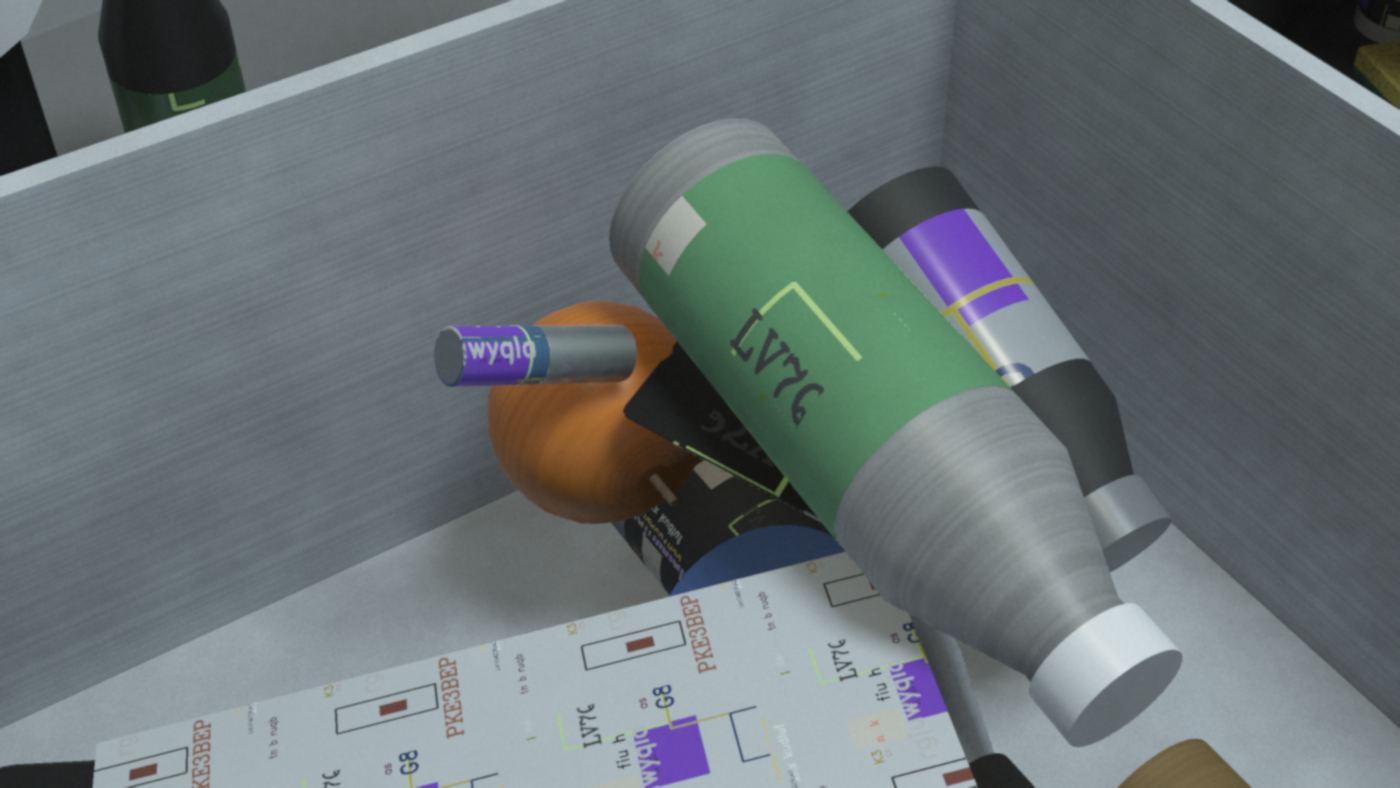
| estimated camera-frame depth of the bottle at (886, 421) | 392 millimetres |
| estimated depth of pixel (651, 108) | 501 millimetres |
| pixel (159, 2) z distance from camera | 587 millimetres |
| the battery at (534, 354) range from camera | 431 millimetres |
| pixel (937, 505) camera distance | 382 millimetres |
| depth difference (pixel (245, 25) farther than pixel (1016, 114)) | 223 millimetres |
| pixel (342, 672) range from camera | 518 millimetres |
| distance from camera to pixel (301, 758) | 409 millimetres |
